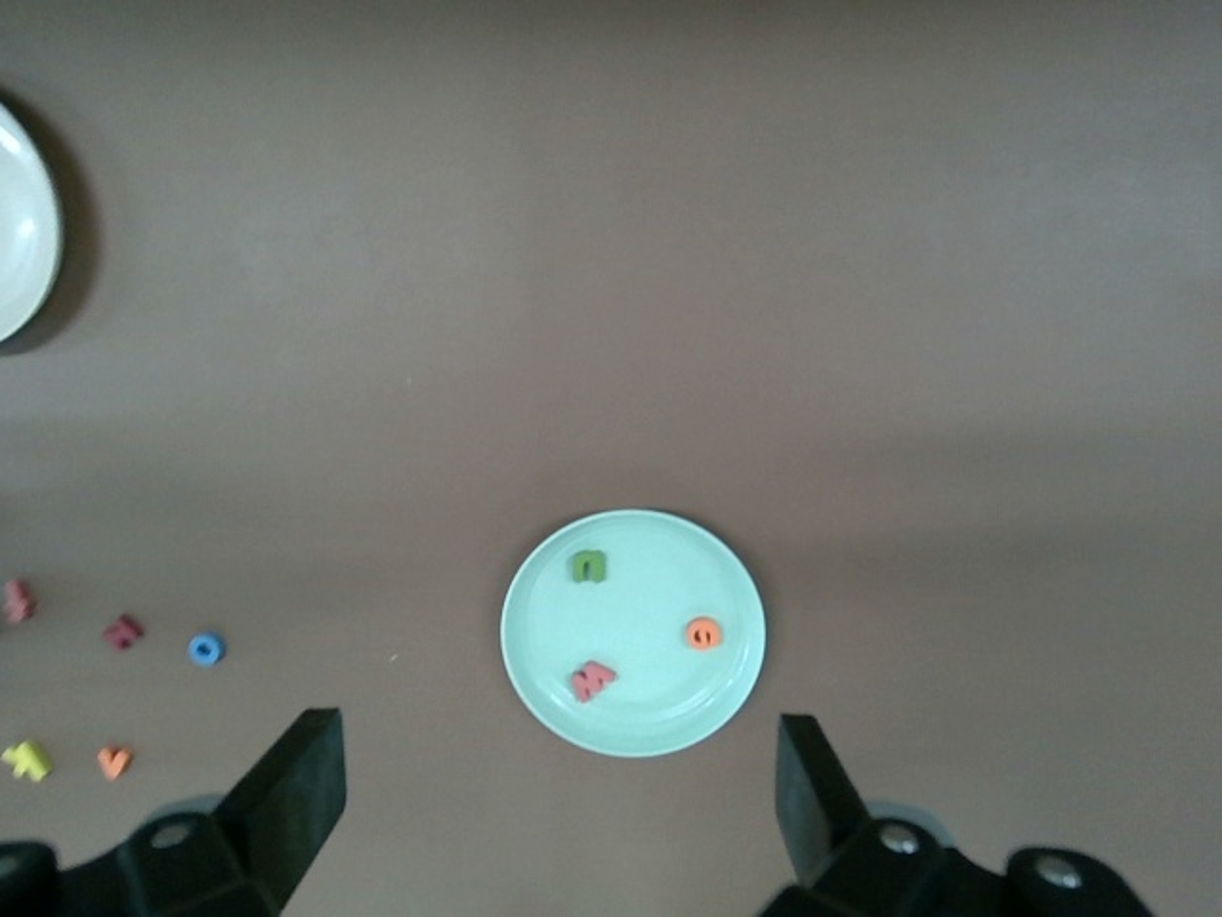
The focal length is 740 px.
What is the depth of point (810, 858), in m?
0.121
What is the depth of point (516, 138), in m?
0.514
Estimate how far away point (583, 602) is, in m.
0.574
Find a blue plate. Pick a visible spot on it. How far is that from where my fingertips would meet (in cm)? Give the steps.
Where the fingertips would meet: pixel (567, 730), depth: about 16.4 cm
Blue plate: pixel (608, 593), depth: about 57.1 cm
Ahead = object depth - fingertip depth = 57.1 - 16.4 = 40.7 cm
Right of the fingertips: about 0.5 cm
Down from the fingertips: about 4.2 cm
Straight-line distance = sqrt(ahead^2 + right^2 + down^2) = sqrt(40.7^2 + 0.5^2 + 4.2^2) = 40.9 cm
